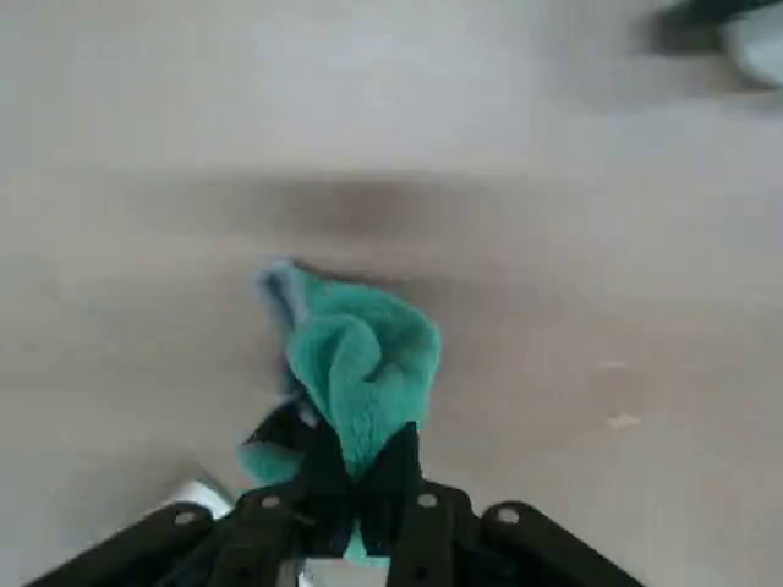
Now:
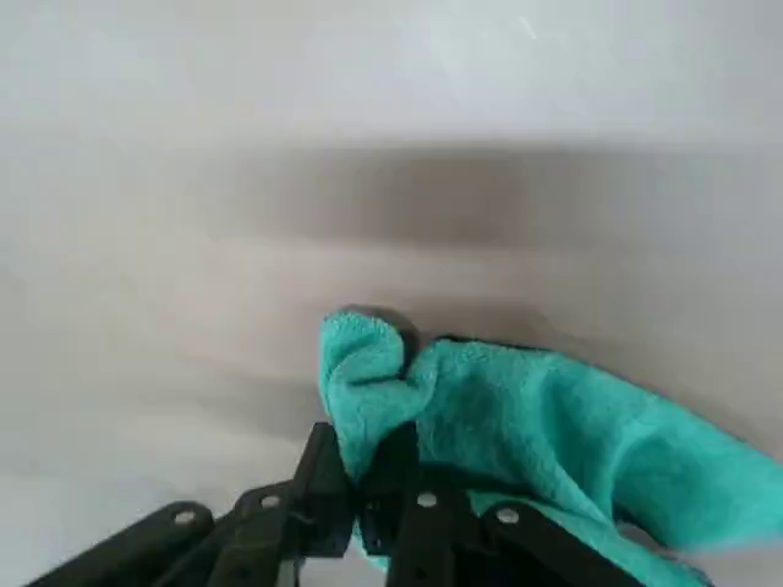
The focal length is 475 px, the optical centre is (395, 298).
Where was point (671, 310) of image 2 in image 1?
[522, 286]
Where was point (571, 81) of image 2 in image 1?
[461, 163]
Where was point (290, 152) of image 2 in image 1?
[295, 202]
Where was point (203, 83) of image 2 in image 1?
[236, 159]
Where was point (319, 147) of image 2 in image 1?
[314, 199]
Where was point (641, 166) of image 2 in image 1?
[500, 208]
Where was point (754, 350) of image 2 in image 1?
[566, 306]
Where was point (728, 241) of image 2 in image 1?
[547, 247]
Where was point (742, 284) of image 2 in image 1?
[556, 270]
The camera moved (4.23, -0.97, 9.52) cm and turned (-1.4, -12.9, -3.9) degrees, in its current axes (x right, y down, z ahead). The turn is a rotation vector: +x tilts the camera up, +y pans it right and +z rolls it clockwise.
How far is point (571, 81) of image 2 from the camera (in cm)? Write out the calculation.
Same point in image 1: (461, 163)
Lens distortion: small
With the camera's turn undone = (461, 163) rotated by (1.4, 12.9, 3.9) degrees = (587, 150)
Shift in y = 150 - 81 = 69 px
Pixels from centre = 150 - 298 = -148 px
Depth = (focal length * move down - pixels from centre * move ahead) / shift = (475 * (-0.97) - (-148) * 9.52) / 69 = (-460.75 - (-1408.96)) / 69 = 948.21 / 69 = 13.7 cm
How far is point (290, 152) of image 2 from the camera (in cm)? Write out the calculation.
Same point in image 1: (295, 202)
Lens distortion: small
With the camera's turn undone = (295, 202) rotated by (1.4, 12.9, 3.9) degrees = (410, 189)
Shift in x = 410 - 290 = 120 px
Pixels from centre = 410 - 395 = 15 px
Depth = (focal length * move right - pixels from centre * move ahead) / shift = (475 * 4.23 - 15 * 9.52) / 120 = (2009.25 - 142.8) / 120 = 1866.45 / 120 = 15.6 cm
